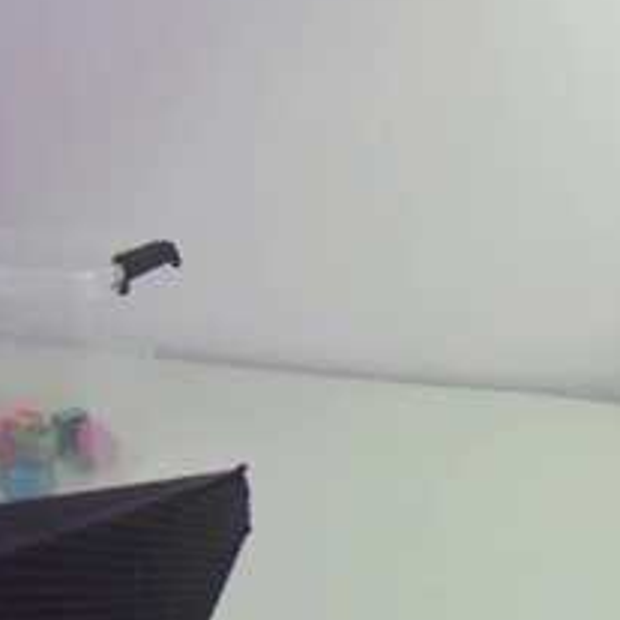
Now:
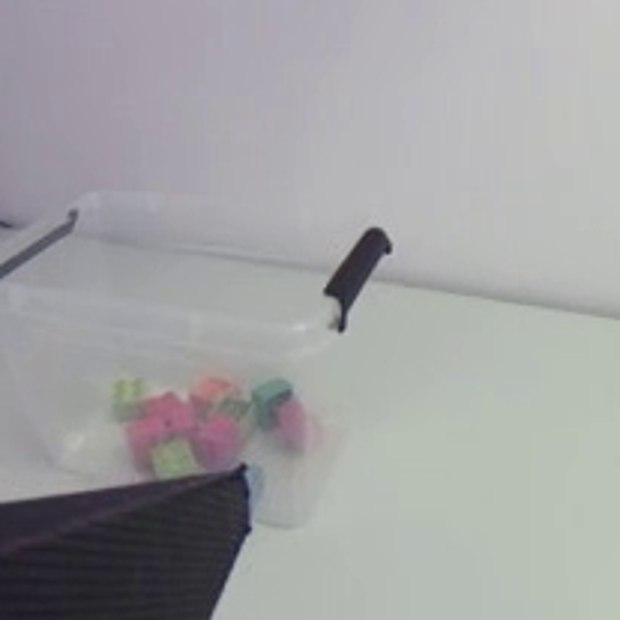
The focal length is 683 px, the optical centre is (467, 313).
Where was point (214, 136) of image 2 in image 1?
[39, 216]
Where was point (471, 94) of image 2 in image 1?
[267, 169]
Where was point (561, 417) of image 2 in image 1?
[352, 446]
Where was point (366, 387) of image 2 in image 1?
[165, 427]
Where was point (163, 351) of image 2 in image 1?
out of view
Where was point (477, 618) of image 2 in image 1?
[260, 589]
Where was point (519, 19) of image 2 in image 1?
[310, 98]
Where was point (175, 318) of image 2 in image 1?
out of view
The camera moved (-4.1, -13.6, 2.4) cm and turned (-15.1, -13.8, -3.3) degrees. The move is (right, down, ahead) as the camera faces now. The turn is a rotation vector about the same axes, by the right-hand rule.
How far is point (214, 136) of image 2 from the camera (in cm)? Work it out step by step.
Same point in image 1: (39, 216)
Lens distortion: too large to triangulate
Depth by eye ≈ 74.9 cm
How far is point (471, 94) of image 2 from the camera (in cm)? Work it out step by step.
Same point in image 1: (267, 169)
Lens distortion: too large to triangulate
Depth by eye ≈ 67.5 cm
